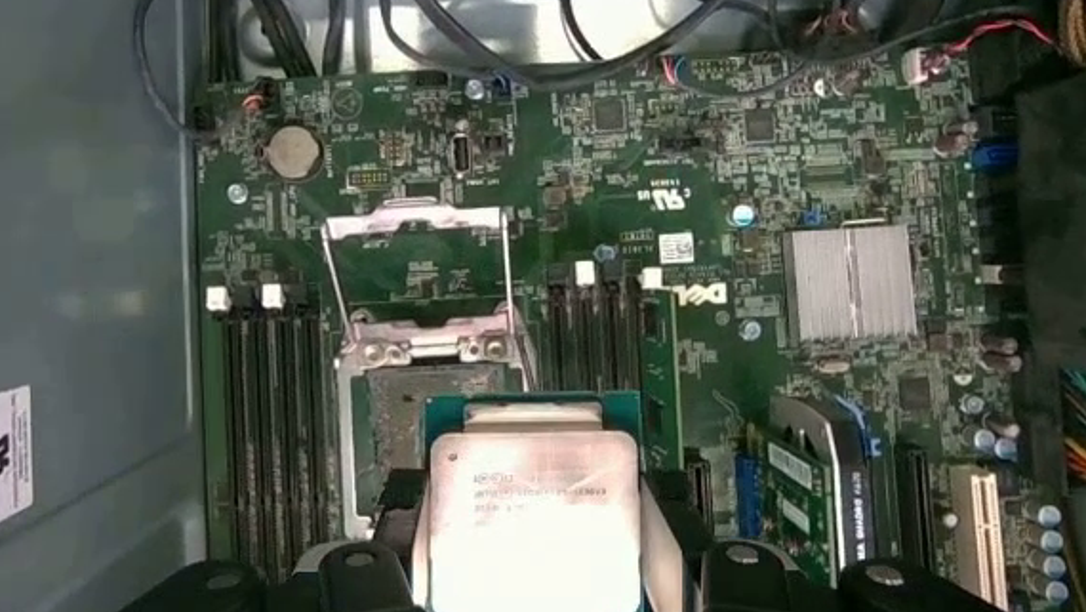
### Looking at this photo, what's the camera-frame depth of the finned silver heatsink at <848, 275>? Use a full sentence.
From where the picture was taken, the finned silver heatsink at <848, 275> is about 11.0 in away.

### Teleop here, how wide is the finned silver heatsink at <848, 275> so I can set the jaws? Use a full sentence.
Side to side, the width of the finned silver heatsink at <848, 275> is about 1.8 in.

